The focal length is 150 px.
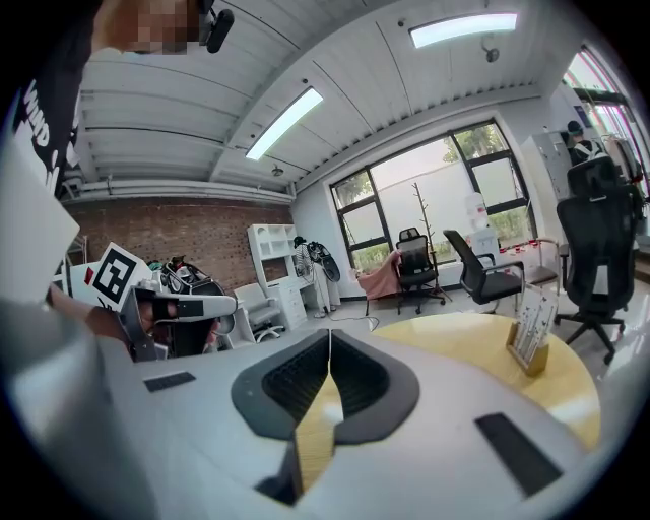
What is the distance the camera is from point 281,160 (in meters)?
2.51

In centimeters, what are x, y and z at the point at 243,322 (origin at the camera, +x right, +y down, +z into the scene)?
(-125.5, 98.4, 194.6)

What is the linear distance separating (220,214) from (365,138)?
9.704ft

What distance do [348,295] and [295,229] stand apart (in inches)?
74.36

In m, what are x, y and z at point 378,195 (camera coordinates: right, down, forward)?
(0.950, -1.159, 2.791)

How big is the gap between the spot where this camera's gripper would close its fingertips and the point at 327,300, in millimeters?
2603

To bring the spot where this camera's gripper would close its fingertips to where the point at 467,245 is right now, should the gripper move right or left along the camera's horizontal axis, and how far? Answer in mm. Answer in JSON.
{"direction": "right", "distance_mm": 982}

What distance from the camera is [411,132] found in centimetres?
197.2

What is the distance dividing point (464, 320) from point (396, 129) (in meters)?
2.93

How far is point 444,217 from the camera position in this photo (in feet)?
7.22

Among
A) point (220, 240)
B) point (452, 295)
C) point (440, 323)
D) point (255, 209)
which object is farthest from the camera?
point (255, 209)

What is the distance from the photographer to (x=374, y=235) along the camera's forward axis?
2991 mm

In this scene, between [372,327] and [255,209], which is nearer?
[372,327]

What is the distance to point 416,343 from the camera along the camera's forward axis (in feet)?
1.15

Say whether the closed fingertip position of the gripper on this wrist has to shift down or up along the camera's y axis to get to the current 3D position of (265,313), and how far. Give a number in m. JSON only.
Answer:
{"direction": "down", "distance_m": 0.834}

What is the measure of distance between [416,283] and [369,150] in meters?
2.43

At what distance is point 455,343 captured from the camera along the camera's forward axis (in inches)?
11.19

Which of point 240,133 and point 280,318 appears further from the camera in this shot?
point 280,318

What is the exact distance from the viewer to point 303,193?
11.433ft

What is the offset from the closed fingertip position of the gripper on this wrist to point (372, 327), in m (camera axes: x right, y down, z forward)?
(0.559, 0.887, 1.722)

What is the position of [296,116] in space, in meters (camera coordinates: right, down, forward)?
(-0.354, -1.472, 1.271)

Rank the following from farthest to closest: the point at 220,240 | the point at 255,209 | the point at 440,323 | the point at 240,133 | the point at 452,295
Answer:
the point at 255,209
the point at 220,240
the point at 452,295
the point at 240,133
the point at 440,323

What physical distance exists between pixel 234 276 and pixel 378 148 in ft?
11.19

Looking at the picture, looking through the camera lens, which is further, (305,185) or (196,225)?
(305,185)

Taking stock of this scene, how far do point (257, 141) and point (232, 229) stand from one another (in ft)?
5.36

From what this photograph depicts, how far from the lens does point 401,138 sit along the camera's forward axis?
2093 mm

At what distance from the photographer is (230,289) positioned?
2.27 meters
